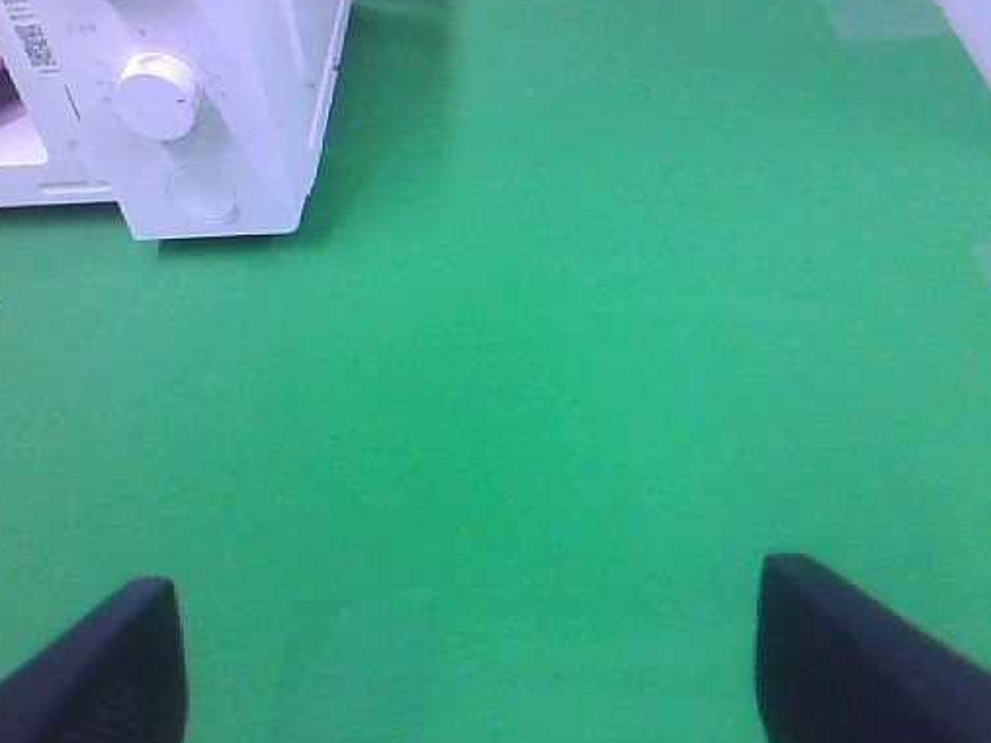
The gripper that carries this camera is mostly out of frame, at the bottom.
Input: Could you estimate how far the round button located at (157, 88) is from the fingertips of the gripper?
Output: 38.9cm away.
